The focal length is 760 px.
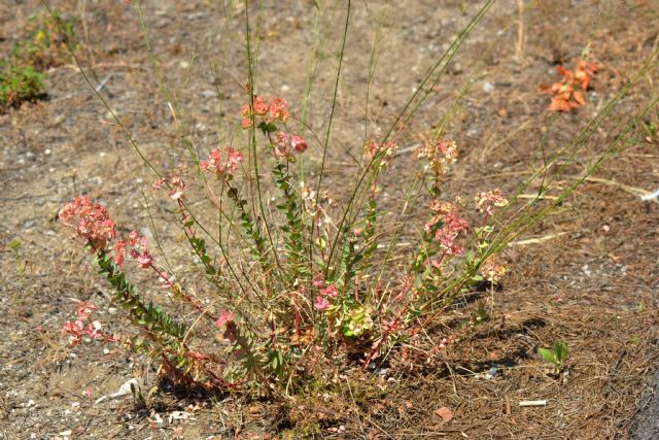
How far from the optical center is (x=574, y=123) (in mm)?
4012

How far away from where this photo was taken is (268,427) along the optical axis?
2.51 metres

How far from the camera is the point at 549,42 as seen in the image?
4.51 metres

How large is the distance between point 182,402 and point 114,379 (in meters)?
0.29

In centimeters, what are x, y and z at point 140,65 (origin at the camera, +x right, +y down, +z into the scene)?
(-113, -92, 451)

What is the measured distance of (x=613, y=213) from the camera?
338 cm

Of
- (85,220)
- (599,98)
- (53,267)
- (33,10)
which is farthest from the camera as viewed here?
(33,10)

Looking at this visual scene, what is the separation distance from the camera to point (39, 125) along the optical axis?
4062mm

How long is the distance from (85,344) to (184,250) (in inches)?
24.5

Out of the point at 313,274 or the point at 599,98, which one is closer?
the point at 313,274

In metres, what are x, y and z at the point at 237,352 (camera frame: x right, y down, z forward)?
(-0.28, 0.41, 2.34)

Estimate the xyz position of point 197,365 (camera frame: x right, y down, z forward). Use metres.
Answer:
(-0.43, 0.47, 2.46)

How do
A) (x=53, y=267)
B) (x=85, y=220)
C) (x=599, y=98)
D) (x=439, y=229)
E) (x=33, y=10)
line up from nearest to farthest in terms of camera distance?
(x=85, y=220), (x=439, y=229), (x=53, y=267), (x=599, y=98), (x=33, y=10)

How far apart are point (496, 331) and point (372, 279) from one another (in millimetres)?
529

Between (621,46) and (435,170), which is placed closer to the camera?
(435,170)

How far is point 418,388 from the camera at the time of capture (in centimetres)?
263

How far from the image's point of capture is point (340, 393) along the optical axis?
2559 millimetres

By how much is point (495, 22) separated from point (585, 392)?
2.87 meters

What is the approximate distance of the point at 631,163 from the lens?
365 cm

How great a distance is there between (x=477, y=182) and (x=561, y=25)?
63.1 inches

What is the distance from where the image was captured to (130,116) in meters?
4.08

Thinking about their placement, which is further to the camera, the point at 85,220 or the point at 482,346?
the point at 482,346

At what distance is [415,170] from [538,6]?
5.67ft
